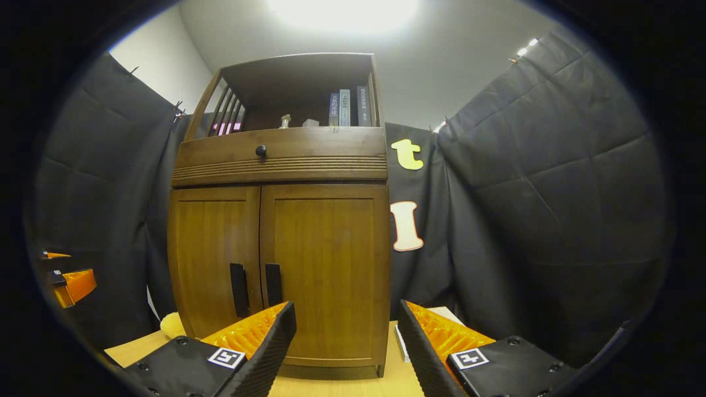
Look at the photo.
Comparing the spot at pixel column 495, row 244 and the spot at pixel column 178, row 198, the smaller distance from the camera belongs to the spot at pixel column 178, row 198.
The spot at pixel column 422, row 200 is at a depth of 129.8cm.
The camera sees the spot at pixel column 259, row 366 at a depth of 5.8cm.
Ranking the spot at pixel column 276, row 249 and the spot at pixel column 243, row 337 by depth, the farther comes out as the spot at pixel column 276, row 249.
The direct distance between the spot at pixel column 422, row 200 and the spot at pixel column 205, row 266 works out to 121.9cm.
